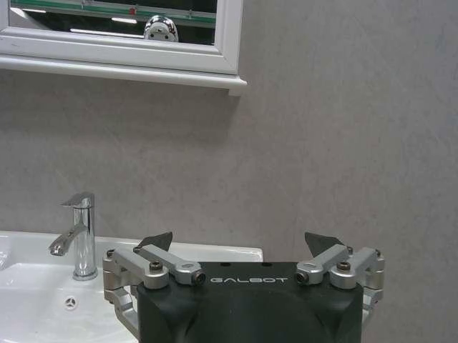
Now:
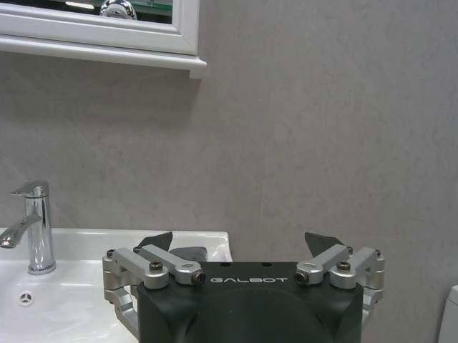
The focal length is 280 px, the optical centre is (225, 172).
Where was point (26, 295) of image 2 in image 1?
[71, 300]
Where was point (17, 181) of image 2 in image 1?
[67, 191]
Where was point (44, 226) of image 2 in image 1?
[88, 234]
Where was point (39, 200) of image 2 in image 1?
[86, 210]
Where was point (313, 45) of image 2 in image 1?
[355, 60]
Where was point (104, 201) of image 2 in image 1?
[144, 212]
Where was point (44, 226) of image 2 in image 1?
[89, 234]
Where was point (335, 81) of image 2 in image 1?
[378, 96]
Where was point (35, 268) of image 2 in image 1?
[79, 274]
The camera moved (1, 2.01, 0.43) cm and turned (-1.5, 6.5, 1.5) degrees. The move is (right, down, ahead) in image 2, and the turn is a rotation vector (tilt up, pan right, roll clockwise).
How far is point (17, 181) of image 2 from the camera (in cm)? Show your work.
Match in image 1: (67, 191)
Lens distortion: small
Without the rotation = (67, 191) rotated by (1.5, -6.5, -1.5) degrees = (23, 190)
Shift in y = 190 − 181 = 9 px, too small to triangulate
Depth by eye ≈ 61.9 cm
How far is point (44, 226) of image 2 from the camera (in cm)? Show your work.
Match in image 1: (88, 234)
Lens distortion: small
Without the rotation = (88, 234) rotated by (1.5, -6.5, -1.5) degrees = (49, 234)
Shift in y = 234 − 226 = 8 px, too small to triangulate
Depth by eye ≈ 56.3 cm
